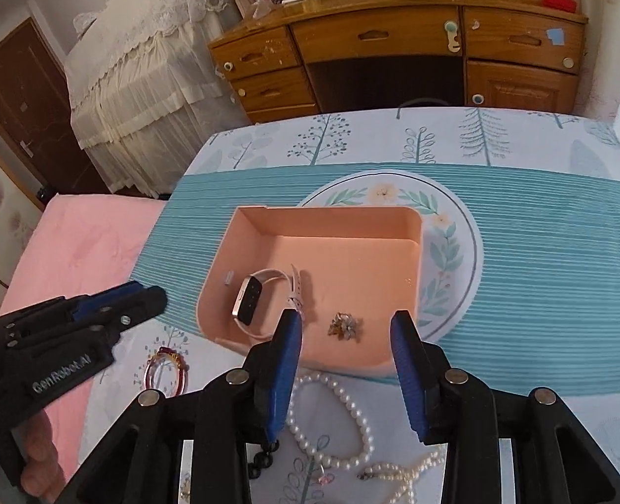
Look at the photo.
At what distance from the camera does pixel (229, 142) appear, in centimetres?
47.9 centimetres
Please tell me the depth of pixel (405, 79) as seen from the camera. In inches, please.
30.0 inches
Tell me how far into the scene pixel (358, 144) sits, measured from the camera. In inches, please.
14.2 inches
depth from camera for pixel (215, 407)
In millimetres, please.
69 millimetres
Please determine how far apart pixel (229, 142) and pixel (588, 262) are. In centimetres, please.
52.3 centimetres
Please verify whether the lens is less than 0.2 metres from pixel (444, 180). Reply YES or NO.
NO
